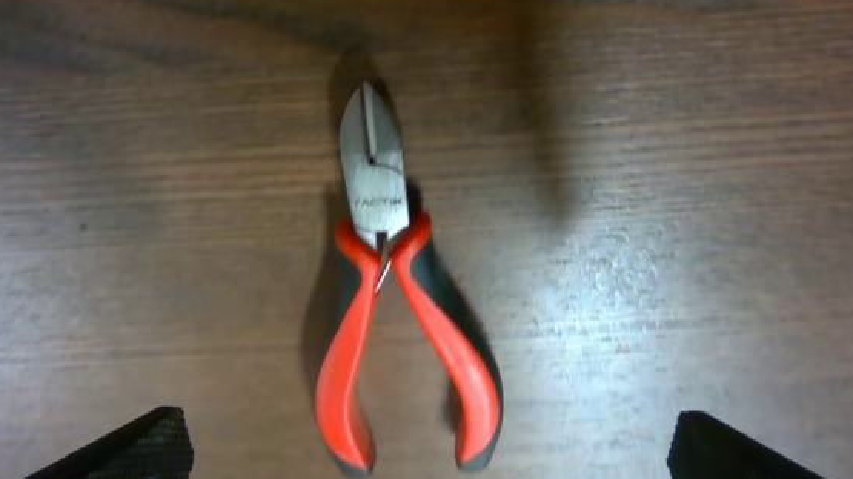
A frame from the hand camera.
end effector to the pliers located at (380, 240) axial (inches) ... 1.1
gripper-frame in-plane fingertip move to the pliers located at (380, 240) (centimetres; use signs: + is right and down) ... (-1.1, -2.8)
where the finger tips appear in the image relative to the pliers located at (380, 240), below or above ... below
